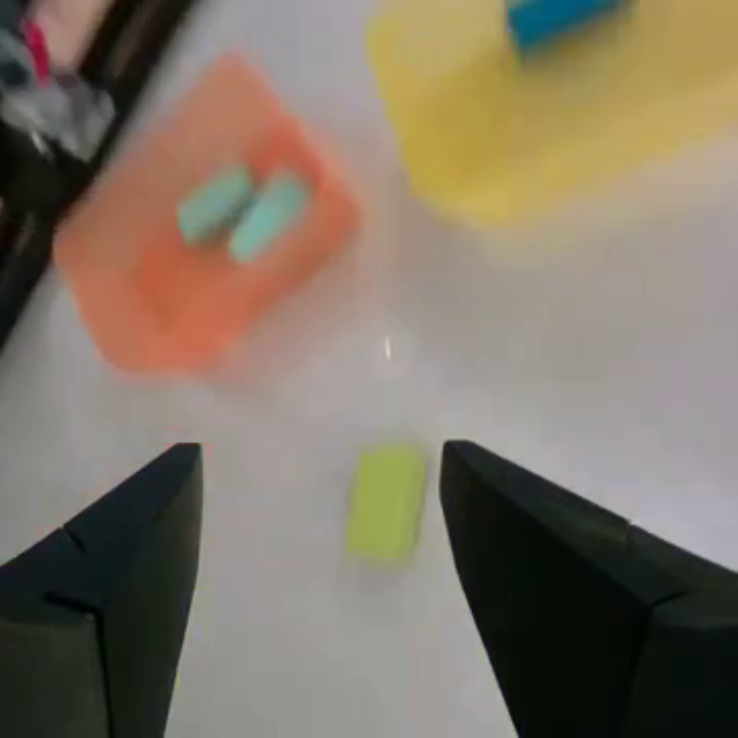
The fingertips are 276 mm off the table.
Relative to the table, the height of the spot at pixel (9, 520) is 0 mm.
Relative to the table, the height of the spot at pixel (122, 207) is 43 mm.
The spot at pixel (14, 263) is 18 mm above the table.
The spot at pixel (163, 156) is 48 mm above the table.
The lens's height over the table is 377 mm.
